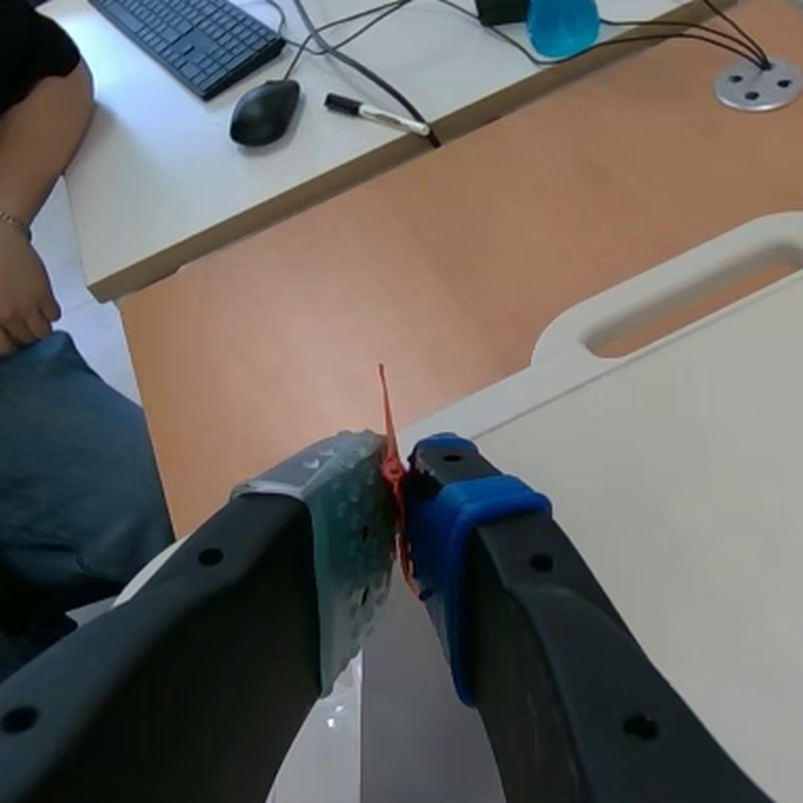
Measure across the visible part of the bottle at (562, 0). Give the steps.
Physical size ≈ 6.0 cm
Opposite edges: (529, 2), (592, 0)
Apparent size = √((592 − 529)² + (2 − 0)²) = 63 px
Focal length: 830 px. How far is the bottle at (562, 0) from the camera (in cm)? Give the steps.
Depth = focal length × physical size / apparent size = 830 × 6.0 / 63 = 79.0 cm
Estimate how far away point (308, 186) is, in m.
0.778
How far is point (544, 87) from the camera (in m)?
0.799
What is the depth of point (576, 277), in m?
0.648
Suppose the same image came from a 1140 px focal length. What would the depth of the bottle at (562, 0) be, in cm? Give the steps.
Depth = focal length × physical size / apparent size = 1140 × 6.0 / 63 = 108.6 cm
